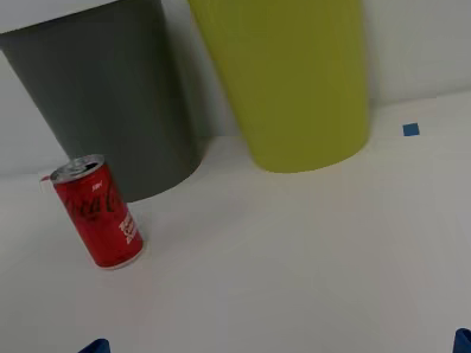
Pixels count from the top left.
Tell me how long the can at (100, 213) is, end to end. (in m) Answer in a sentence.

Taking its longest dimension, the can at (100, 213) measures about 0.111 m.

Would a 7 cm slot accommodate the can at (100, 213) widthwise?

yes

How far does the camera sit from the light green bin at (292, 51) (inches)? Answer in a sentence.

From the viewpoint of this photo, the light green bin at (292, 51) is 18.7 in away.

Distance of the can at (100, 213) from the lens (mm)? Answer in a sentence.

From the lens, the can at (100, 213) is about 431 mm away.

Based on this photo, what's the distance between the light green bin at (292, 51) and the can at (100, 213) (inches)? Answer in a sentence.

In the real scene, the light green bin at (292, 51) and the can at (100, 213) are separated by 9.8 in, point to point.

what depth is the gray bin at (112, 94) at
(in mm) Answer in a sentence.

From the viewpoint of this photo, the gray bin at (112, 94) is 519 mm away.

